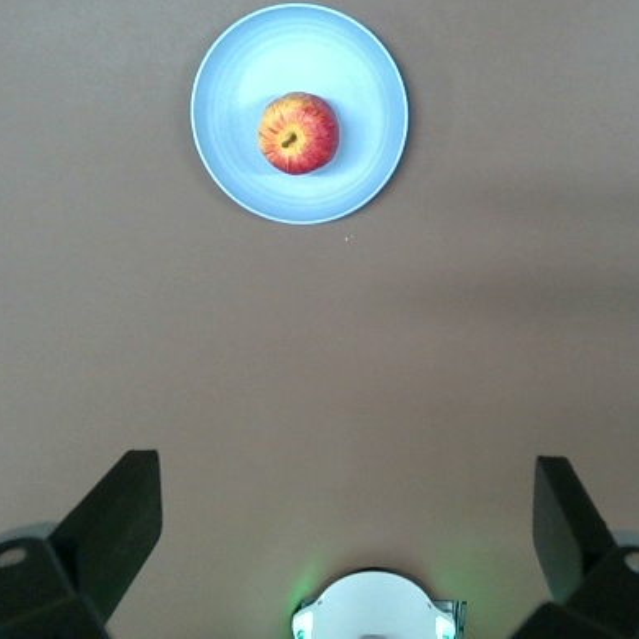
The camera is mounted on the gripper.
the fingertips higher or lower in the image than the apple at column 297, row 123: lower
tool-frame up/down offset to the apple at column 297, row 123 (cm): 13.9 up
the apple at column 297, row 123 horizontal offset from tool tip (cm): 6.9 to the left
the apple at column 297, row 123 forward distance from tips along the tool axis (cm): 39.5
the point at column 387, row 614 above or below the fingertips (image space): below
